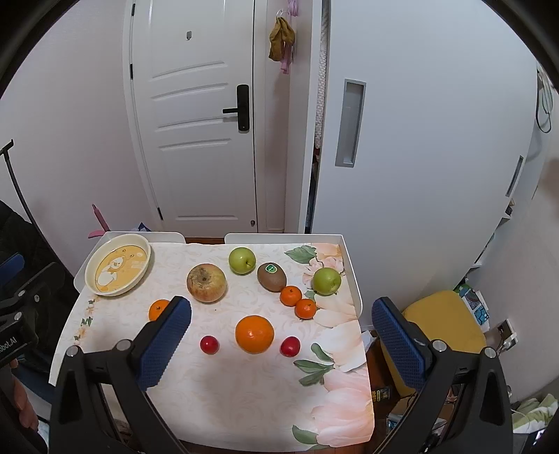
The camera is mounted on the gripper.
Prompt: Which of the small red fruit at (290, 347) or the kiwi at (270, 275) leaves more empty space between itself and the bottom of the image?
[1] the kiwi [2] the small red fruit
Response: [1]

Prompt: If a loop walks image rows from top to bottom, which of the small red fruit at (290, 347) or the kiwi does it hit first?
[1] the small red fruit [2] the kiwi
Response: [2]

